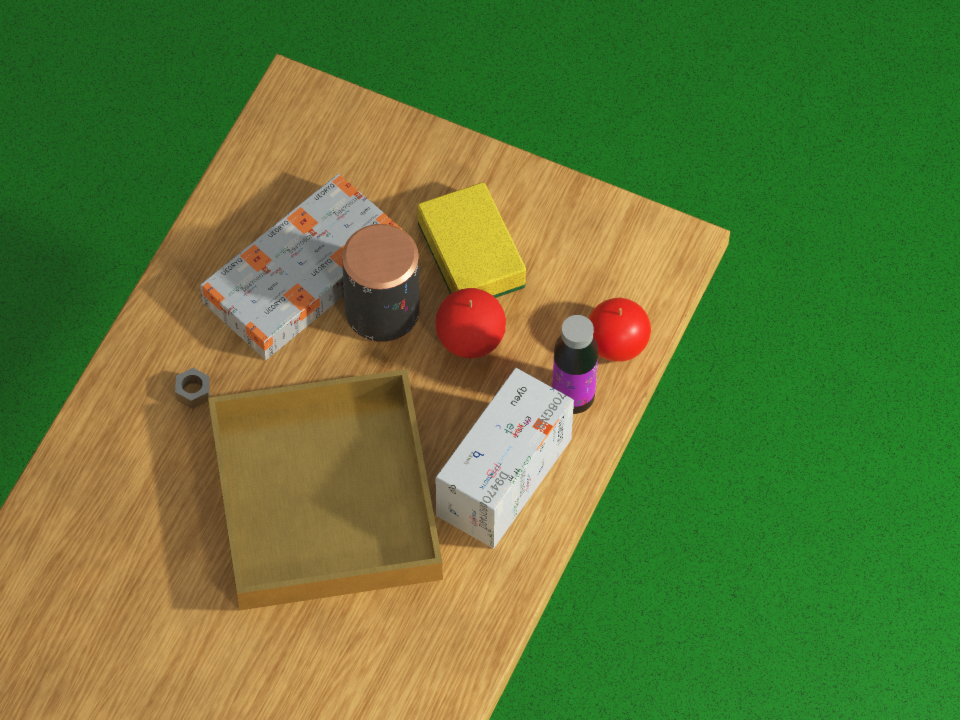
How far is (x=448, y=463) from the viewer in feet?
9.95

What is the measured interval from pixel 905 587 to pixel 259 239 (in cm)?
109.3

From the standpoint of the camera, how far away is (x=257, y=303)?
10.399 ft

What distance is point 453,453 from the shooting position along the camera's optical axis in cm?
303.7

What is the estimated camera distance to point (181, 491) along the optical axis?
3106mm

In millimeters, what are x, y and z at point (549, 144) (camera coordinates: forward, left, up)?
(4227, -91, 283)

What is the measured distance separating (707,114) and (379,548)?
4.403 feet

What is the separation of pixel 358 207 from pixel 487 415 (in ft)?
0.97

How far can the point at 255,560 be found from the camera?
10.060 feet

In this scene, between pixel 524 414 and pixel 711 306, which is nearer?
pixel 524 414

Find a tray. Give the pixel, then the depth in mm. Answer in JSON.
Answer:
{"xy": [325, 489], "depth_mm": 3105}

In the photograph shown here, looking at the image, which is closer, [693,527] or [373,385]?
[373,385]

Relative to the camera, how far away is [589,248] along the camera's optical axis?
3.25m

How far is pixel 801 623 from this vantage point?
388.5 cm

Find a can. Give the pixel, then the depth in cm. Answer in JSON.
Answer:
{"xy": [381, 282], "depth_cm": 309.6}

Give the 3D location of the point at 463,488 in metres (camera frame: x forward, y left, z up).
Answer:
(3.018, 0.015, -0.120)

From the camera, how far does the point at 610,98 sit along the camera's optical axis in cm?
426.4

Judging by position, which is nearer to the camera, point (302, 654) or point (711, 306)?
point (302, 654)

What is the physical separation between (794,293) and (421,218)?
39.37 inches
